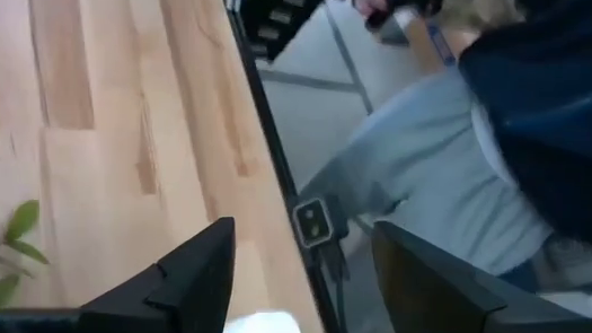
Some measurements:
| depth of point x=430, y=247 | 9 cm |
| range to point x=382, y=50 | 252 cm |
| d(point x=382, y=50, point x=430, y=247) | 262 cm |
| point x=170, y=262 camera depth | 7 cm |
